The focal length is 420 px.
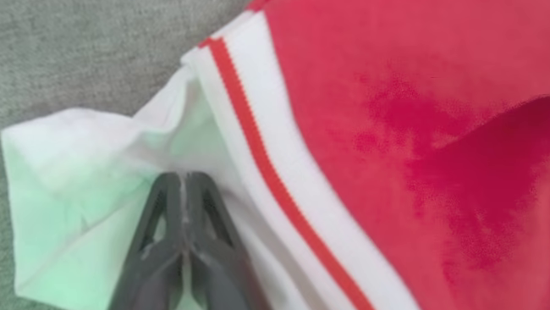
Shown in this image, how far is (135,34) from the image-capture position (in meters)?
0.113

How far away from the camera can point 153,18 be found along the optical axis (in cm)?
11.4

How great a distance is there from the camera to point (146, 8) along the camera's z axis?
0.373 ft

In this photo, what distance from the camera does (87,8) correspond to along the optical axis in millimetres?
110

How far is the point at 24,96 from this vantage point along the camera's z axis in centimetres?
10.6
